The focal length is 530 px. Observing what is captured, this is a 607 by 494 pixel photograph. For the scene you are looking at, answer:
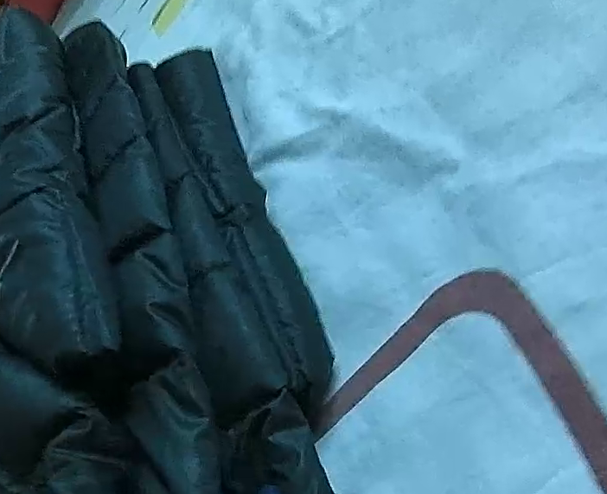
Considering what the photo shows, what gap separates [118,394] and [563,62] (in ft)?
0.471

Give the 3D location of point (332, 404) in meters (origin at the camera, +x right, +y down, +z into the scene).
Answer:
(0.008, 0.039, 0.130)

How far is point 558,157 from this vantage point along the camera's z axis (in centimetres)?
11.1

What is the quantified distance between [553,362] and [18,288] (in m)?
0.130

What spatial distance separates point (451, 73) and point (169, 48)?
0.250m

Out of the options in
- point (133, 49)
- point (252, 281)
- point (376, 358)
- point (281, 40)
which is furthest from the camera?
point (133, 49)

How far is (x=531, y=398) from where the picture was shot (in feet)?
0.320

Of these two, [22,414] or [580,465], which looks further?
[22,414]

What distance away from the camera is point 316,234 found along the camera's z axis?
0.527 ft

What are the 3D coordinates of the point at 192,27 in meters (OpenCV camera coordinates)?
(-0.063, -0.146, 0.322)

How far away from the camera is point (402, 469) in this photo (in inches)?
4.26

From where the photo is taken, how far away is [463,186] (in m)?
0.129

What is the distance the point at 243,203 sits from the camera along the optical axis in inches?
6.93

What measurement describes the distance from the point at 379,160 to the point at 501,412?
0.079m

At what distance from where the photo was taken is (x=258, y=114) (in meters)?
0.211

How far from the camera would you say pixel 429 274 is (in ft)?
0.417

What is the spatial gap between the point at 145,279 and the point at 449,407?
3.31 inches

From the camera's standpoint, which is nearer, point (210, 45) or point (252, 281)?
point (252, 281)

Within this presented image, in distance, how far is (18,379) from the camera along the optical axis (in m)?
0.117

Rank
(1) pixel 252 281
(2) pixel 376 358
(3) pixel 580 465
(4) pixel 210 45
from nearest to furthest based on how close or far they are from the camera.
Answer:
1. (3) pixel 580 465
2. (2) pixel 376 358
3. (1) pixel 252 281
4. (4) pixel 210 45

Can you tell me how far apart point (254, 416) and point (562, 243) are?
85mm

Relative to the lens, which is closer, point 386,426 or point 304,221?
point 386,426

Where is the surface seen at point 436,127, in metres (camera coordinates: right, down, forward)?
(0.037, -0.033, 0.140)
